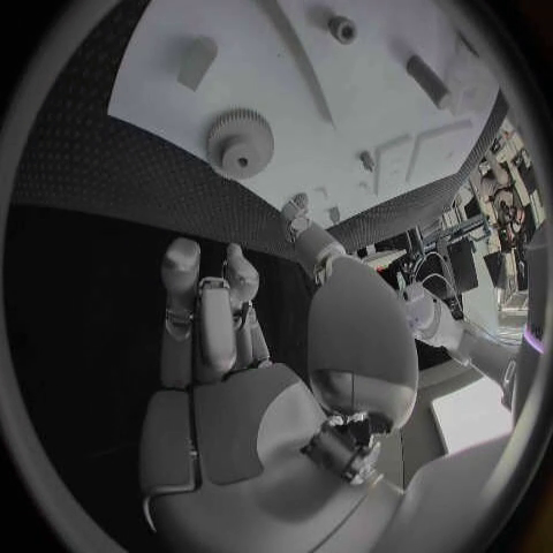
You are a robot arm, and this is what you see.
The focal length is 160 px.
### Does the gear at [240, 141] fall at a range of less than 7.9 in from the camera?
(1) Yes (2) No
(1)

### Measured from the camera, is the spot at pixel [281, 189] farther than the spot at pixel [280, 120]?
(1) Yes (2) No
(1)

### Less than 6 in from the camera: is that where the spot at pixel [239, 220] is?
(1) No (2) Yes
(1)

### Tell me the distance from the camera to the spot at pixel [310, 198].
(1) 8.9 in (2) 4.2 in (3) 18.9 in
(1)

